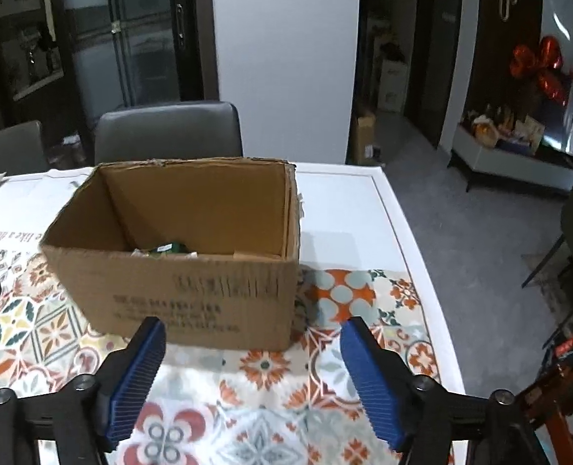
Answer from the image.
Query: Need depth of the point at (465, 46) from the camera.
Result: about 1.76 m
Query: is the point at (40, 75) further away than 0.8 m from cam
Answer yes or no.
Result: yes
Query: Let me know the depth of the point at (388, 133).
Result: about 2.68 m
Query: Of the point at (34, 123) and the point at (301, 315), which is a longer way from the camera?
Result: the point at (34, 123)
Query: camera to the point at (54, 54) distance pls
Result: about 2.10 m
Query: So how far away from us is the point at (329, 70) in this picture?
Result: about 1.18 m
